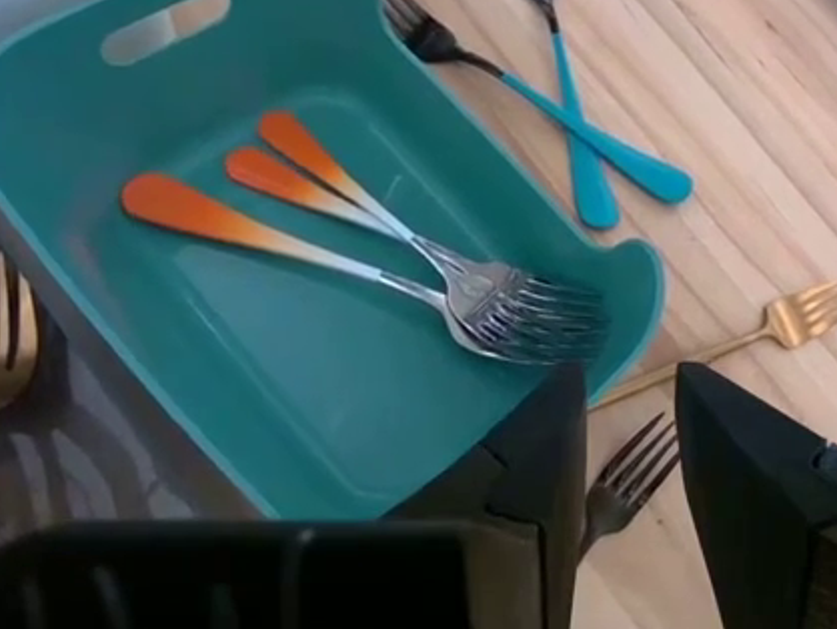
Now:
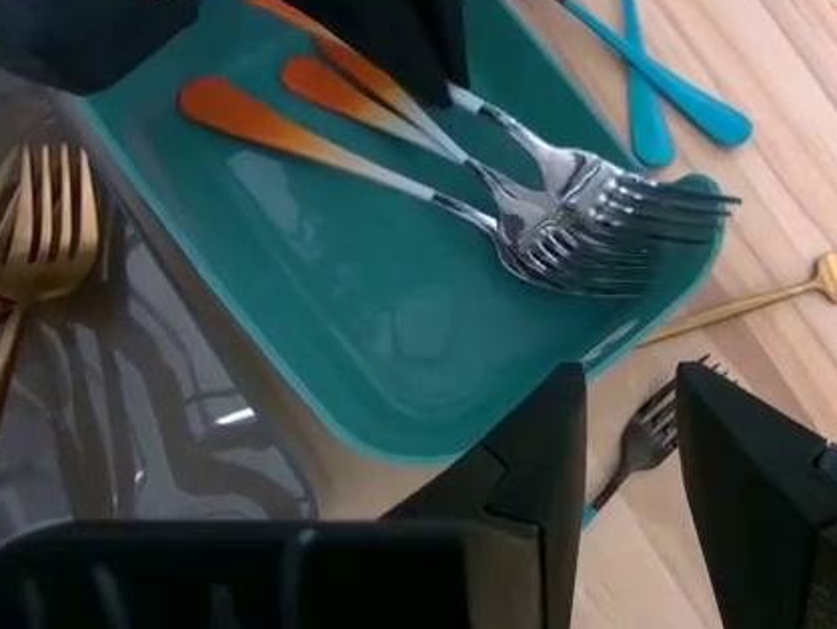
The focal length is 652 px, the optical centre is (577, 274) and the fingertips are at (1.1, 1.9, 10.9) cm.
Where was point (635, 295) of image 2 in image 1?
[585, 359]
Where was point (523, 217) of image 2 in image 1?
[471, 290]
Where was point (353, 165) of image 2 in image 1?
[299, 251]
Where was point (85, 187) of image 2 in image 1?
[23, 296]
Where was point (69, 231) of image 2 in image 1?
[6, 342]
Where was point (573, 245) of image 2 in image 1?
[520, 314]
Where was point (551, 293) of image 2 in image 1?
[504, 363]
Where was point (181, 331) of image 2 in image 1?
[120, 435]
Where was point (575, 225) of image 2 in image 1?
[520, 294]
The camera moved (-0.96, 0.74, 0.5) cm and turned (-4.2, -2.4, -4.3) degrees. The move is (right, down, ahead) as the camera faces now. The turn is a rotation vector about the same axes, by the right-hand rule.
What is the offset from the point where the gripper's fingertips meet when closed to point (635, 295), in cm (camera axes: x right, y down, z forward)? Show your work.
Match in image 1: (585, 359)
Lens distortion: small
Corrected for the turn = (585, 359) rotated by (4.2, 2.4, 4.3) degrees = (608, 312)
Parallax in x = 608 - 635 = -27 px
Pixels from centre = 608 - 577 = 31 px
Depth = (focal length · move right - pixels from centre · move ahead) / parallax = (652 · (-0.96) - 31 · 0.5) / (-27) = (-625.92 - 15.5) / (-27) = -641.42 / (-27) = 23.8 cm
Right of the camera = (x - centre x) · depth / focal length = (635 - 577) · 23.8 / 652 = 2.1 cm
Down from the camera = (y - centre y) · depth / focal length = (295 - 274) · 23.8 / 652 = 0.8 cm
Offset = (right, down, depth) - fingertips = (2.1, 0.8, 23.8) - (1.1, 1.9, 10.9) = (1.0, -1.1, 12.9) cm
Between the fingers? no
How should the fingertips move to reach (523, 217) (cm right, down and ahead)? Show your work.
Match in image 1: (471, 290)
Lens distortion: small
Corrected for the turn = (471, 290) rotated by (4.2, 2.4, 4.3) degrees = (500, 235)
Parallax in x = 500 - 523 = -23 px
Pixels from centre = 500 - 577 = -77 px
Depth = (focal length · move right - pixels from centre · move ahead) / parallax = (652 · (-0.96) - (-77) · 0.5) / (-23) = (-625.92 - (-38.5)) / (-23) = -587.42 / (-23) = 25.5 cm
Right of the camera = (x - centre x) · depth / focal length = (523 - 577) · 25.5 / 652 = -2.1 cm
Down from the camera = (y - centre y) · depth / focal length = (217 - 274) · 25.5 / 652 = -2.2 cm
Offset = (right, down, depth) - fingertips = (-2.1, -2.2, 25.5) - (1.1, 1.9, 10.9) = (-3.2, -4.1, 14.6) cm
Between the fingers? no
